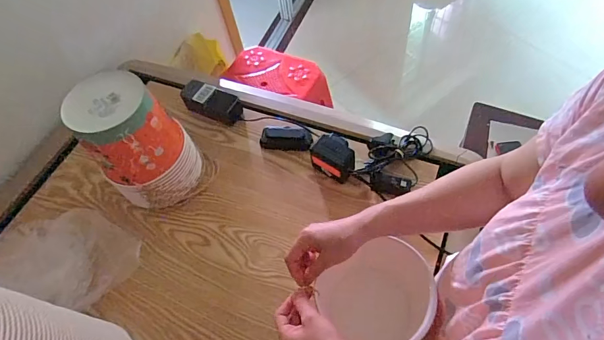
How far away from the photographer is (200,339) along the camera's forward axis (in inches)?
24.32

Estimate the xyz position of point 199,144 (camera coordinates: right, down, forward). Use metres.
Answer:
(-0.217, -0.053, 0.819)

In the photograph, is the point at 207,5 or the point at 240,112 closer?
the point at 240,112

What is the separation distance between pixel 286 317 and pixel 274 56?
891 millimetres

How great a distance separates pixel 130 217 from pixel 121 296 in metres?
0.150

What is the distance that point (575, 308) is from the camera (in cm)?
24.3

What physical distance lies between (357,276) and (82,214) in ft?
1.652

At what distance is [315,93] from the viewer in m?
1.188

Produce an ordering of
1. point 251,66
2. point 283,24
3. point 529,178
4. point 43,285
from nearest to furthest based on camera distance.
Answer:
point 529,178 → point 43,285 → point 251,66 → point 283,24

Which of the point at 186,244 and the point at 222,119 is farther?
the point at 222,119

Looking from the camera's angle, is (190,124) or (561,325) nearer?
(561,325)

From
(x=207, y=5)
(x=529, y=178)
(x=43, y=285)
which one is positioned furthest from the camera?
(x=207, y=5)

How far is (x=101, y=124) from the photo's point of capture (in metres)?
0.592

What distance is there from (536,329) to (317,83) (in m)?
0.990

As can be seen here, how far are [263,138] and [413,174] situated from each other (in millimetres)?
318

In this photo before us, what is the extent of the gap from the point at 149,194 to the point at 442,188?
0.514 m

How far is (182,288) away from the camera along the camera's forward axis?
2.171 ft

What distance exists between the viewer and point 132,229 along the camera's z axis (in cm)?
71.1

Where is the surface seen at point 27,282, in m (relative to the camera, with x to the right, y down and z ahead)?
(-0.431, 0.178, 0.612)

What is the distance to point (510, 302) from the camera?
1.007 feet

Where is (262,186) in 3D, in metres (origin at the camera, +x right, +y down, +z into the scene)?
(-0.079, 0.033, 0.760)

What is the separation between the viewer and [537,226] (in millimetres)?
306

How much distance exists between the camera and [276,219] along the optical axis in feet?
2.346
